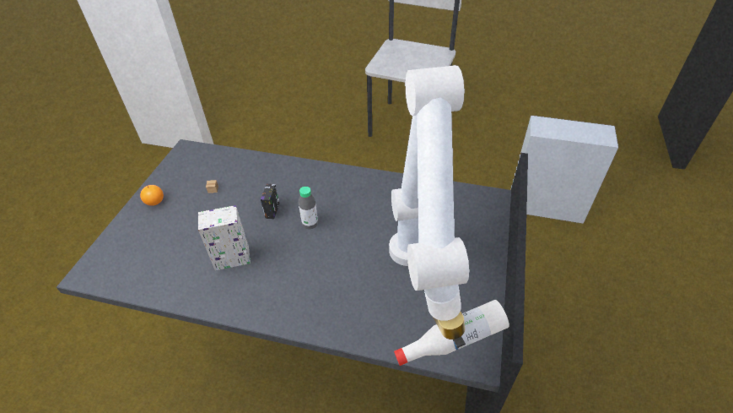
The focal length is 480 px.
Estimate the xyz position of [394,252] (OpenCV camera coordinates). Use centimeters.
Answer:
(7.4, 12.4, 127.3)

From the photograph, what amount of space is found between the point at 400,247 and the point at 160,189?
2.474 feet

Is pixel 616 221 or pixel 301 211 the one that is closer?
pixel 301 211

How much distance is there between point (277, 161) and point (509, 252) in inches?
31.55

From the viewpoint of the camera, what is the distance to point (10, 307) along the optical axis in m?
2.172

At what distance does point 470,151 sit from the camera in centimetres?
287.7

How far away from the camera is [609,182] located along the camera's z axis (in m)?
2.666

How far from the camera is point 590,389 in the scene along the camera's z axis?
185.8 centimetres

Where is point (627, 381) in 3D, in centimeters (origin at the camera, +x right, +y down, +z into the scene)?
(103.3, 69.2, 187.8)

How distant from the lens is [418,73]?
0.808 m

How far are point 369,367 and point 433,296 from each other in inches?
48.40

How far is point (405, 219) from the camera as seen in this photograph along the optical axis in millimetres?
1163

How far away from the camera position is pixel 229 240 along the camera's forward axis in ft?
3.993

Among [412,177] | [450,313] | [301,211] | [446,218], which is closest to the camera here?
[446,218]

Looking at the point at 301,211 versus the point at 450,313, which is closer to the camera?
the point at 450,313

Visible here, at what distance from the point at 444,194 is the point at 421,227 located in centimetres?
6.7

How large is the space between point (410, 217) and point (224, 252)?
0.492 m

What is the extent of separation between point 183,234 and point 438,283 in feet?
2.910

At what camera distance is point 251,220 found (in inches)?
55.50

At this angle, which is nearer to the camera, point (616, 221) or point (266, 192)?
point (266, 192)

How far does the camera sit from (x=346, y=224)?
139.3cm

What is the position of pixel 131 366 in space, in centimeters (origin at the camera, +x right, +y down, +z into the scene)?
(-96.8, 65.6, 196.6)

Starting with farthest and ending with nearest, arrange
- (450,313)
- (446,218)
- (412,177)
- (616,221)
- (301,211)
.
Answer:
(616,221), (301,211), (412,177), (450,313), (446,218)
